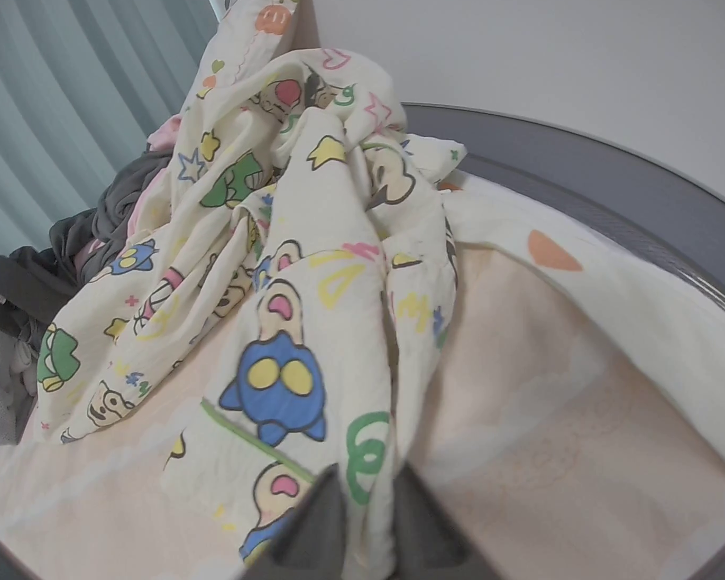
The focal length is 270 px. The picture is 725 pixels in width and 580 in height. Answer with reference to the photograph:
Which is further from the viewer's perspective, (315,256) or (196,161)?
(196,161)

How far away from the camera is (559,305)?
0.302 ft

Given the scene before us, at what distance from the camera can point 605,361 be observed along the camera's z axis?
74 mm

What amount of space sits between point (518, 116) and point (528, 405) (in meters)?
0.20

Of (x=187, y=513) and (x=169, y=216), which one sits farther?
(x=169, y=216)

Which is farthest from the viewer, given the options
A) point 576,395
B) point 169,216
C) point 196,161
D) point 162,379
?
point 169,216

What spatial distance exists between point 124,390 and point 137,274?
7.3 cm

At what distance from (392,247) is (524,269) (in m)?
0.06

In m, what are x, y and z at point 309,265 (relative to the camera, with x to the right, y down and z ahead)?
(-0.019, -0.009, 0.099)

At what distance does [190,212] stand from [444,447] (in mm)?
178

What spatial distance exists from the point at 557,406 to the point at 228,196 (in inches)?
7.68

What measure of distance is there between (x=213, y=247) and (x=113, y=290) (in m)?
0.07

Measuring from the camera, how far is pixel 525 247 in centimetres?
10.2

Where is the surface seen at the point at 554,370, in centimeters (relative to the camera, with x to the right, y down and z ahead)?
(6.6, 2.6, 7.9)

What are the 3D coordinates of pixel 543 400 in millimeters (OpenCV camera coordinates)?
(59, 34, 74)

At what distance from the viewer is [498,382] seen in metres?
0.08

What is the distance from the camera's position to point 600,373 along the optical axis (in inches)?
2.86

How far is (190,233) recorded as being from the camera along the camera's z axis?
0.15m

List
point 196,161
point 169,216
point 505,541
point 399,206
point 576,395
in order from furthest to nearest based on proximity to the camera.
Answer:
point 169,216, point 196,161, point 399,206, point 576,395, point 505,541

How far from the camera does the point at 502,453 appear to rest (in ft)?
0.22

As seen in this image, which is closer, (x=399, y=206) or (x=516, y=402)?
(x=516, y=402)

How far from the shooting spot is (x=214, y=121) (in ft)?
0.49

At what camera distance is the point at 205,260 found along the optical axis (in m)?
0.15
